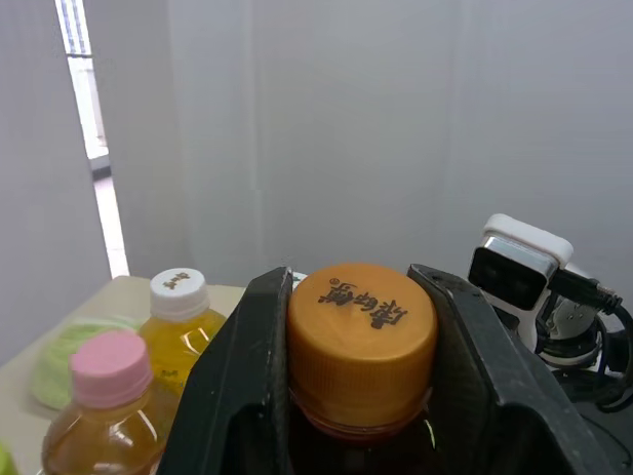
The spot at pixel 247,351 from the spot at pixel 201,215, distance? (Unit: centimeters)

90 centimeters

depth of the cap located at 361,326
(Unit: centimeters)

7 centimeters

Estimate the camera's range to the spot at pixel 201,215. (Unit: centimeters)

93 centimeters

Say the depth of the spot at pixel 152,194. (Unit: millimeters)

913 millimeters

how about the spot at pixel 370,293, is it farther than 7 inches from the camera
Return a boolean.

false

